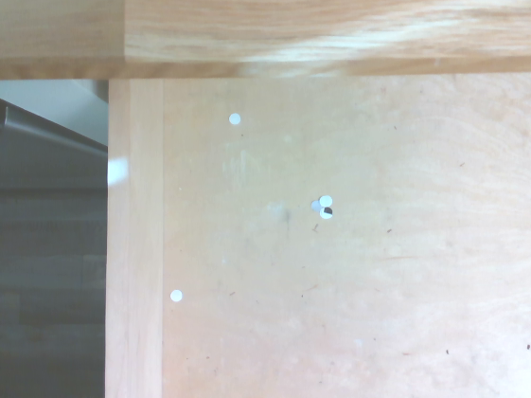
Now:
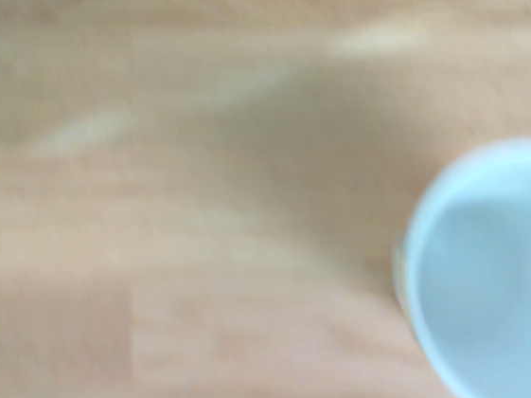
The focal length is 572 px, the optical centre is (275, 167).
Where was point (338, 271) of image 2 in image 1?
out of view
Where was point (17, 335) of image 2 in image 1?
out of view
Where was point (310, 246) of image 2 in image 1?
out of view
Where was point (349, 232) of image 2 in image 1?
out of view
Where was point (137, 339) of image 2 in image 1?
out of view
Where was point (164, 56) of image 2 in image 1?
out of view
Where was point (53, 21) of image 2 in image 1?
out of view
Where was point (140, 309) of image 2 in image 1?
out of view
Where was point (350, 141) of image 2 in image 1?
out of view
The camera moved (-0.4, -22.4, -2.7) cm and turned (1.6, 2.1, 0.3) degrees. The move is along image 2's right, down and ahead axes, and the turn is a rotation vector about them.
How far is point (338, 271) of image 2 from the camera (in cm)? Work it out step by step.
Match in image 1: out of view, so can't triangulate
Depth by eye ≈ 25.8 cm
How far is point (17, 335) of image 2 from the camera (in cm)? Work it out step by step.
Match in image 1: out of view, so can't triangulate
Depth by eye ≈ 25.7 cm
